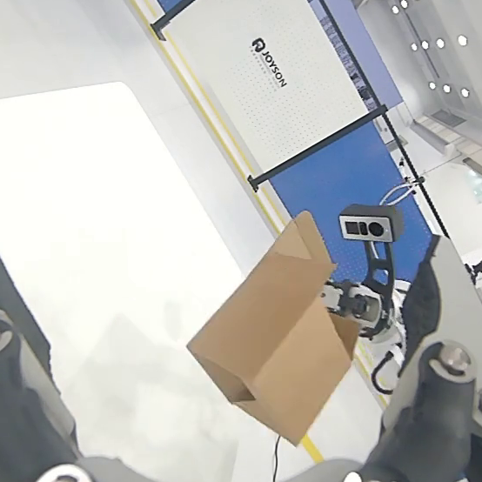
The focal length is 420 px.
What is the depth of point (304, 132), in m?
3.216
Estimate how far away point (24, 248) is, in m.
0.445
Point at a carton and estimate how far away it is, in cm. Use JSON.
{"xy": [284, 347], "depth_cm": 28.5}
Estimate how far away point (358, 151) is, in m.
3.140
